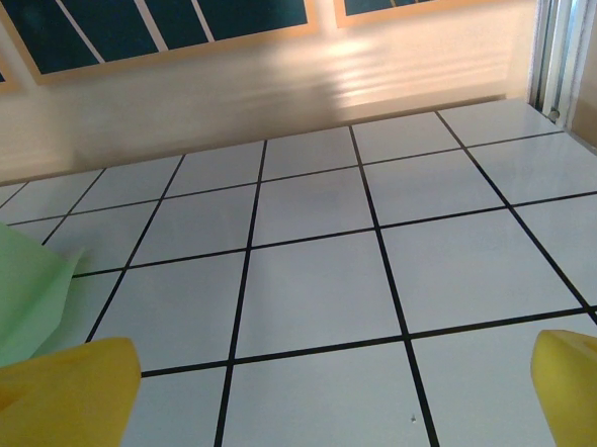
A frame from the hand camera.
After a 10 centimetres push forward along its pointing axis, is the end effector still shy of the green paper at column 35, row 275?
Yes.

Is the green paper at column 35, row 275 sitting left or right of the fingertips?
Left.

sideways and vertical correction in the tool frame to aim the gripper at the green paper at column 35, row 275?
Left by 21.8 centimetres / down by 10.6 centimetres.

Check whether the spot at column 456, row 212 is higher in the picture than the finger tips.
Yes.

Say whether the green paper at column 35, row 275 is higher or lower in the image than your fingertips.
Higher.

